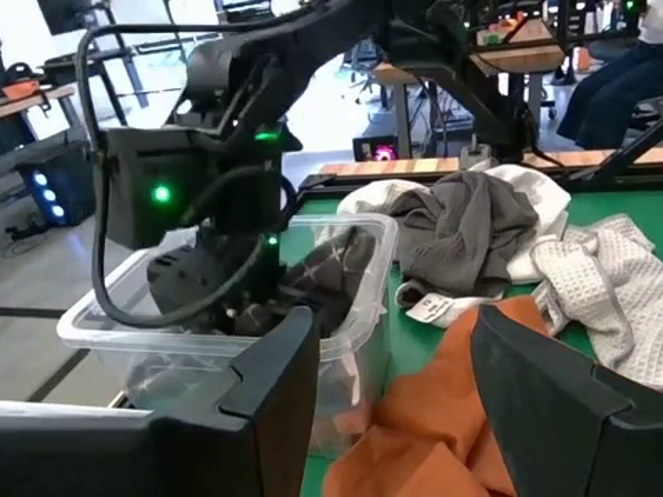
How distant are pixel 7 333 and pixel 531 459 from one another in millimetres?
2786

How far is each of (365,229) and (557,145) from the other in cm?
324.8

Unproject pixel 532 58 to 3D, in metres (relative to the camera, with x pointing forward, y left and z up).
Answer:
(1.882, -0.865, 0.818)

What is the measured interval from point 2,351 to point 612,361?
2540 millimetres

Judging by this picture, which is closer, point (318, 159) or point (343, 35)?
point (343, 35)

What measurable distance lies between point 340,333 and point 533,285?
1.038 feet

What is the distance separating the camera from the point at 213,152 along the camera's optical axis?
31.1cm

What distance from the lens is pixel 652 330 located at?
16.14 inches

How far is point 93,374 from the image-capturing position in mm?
1869

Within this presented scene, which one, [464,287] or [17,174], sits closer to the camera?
[464,287]

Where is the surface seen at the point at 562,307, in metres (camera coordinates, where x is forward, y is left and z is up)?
(0.437, -0.233, -0.059)

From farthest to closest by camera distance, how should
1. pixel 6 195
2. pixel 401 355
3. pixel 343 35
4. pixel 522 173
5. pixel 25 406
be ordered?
1. pixel 6 195
2. pixel 522 173
3. pixel 401 355
4. pixel 343 35
5. pixel 25 406

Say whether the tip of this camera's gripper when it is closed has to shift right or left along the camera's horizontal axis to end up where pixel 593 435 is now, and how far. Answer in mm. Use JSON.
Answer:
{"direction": "right", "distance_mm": 20}

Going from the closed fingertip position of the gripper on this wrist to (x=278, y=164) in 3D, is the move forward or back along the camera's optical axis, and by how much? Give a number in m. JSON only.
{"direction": "forward", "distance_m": 0.239}

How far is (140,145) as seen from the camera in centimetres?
28.3

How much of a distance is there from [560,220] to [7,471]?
62.3 centimetres

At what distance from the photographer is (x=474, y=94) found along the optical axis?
57.0cm

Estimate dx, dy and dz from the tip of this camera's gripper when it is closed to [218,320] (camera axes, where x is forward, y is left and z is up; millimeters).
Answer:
(232, 100, -35)

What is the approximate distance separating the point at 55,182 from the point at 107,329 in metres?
3.406

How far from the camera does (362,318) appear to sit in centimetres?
31.5

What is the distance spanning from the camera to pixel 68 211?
3352mm

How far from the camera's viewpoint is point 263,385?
6.8cm

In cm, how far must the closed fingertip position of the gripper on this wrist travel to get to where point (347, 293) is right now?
26.3

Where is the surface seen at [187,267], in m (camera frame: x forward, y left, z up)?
(0.364, 0.116, -0.015)

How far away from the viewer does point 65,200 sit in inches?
130.38

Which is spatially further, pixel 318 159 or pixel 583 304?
pixel 318 159

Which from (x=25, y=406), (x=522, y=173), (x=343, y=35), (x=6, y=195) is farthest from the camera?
(x=6, y=195)
